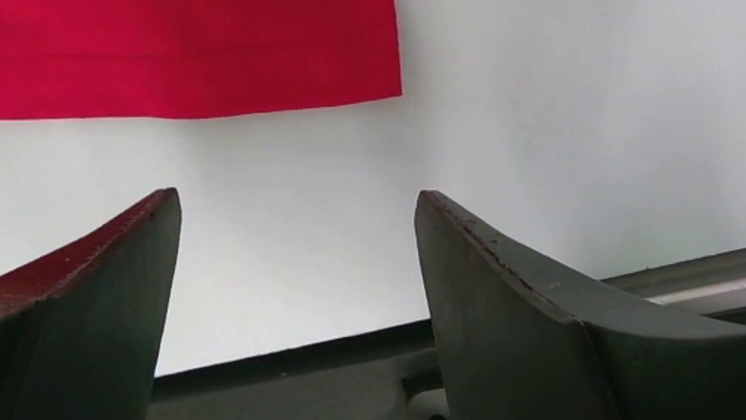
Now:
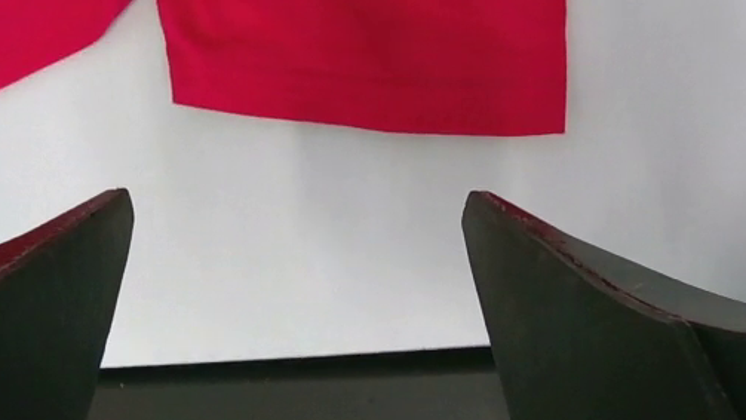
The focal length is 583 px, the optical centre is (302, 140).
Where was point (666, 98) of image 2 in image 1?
[513, 39]
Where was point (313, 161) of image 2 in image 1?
[118, 162]
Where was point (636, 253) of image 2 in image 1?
[498, 216]
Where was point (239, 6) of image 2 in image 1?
out of view
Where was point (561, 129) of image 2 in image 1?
[398, 92]
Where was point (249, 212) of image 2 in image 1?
[58, 232]
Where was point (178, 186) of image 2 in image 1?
out of view
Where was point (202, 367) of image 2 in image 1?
hidden
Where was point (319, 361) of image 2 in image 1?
[176, 378]
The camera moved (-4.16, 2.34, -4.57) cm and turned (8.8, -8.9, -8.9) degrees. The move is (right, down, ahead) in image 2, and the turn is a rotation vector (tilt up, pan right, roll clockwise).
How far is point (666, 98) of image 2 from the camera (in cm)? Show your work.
Same point in image 1: (513, 39)
Lens distortion: small
With the camera's turn undone = (513, 39) rotated by (-8.8, 8.9, 8.9) degrees = (626, 168)
Parallax in y = 168 - 98 = 70 px
Pixels from centre = 168 - 140 = 28 px
Depth = (focal length × move down - pixels from centre × move ahead) / parallax = (583 × 2.34 - 28 × (-4.57)) / 70 = (1364.22 - (-127.96)) / 70 = 1492.18 / 70 = 21.3 cm
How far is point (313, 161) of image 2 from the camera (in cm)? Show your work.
Same point in image 1: (118, 162)
Lens distortion: small
With the camera's turn undone = (118, 162) rotated by (-8.8, 8.9, 8.9) degrees = (204, 229)
Parallax in x = 204 - 313 = -109 px
Pixels from centre = 204 - 302 = -98 px
Depth = (focal length × move right - pixels from centre × move ahead) / parallax = (583 × (-4.16) - (-98) × (-4.57)) / (-109) = (-2425.28 - 447.86) / (-109) = -2873.14 / (-109) = 26.4 cm
